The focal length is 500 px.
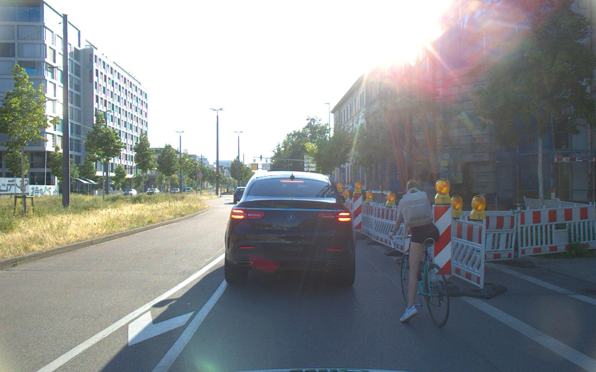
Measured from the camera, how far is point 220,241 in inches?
534

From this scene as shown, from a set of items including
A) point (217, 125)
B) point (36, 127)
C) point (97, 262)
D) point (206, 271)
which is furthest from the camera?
point (217, 125)

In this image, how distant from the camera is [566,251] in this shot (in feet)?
35.1

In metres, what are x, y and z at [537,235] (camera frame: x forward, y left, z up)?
(11.08, -5.18, -1.11)

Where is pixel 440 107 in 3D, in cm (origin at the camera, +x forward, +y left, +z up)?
(1710, -470, 246)

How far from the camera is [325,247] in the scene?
6.97 m

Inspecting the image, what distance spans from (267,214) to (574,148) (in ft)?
39.9

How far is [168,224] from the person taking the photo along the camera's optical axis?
18725mm

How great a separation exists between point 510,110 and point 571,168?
21.8ft

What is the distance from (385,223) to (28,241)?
27.3 feet

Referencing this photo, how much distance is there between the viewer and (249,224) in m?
7.00

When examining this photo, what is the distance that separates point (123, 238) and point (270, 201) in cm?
833

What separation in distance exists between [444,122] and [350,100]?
147 feet

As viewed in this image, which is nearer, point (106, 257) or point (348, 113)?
point (106, 257)

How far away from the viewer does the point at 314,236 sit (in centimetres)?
701

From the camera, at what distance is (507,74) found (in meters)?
12.9

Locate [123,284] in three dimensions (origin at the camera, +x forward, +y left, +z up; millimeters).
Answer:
(7713, 2768, -1489)

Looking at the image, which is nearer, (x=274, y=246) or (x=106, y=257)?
(x=274, y=246)

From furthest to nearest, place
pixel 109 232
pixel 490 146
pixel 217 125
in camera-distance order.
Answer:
pixel 217 125 → pixel 490 146 → pixel 109 232

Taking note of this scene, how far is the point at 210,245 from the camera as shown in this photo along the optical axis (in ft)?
41.7

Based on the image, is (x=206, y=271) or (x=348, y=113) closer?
(x=206, y=271)

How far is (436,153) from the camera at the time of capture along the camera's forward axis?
613 inches

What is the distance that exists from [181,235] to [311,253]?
916cm
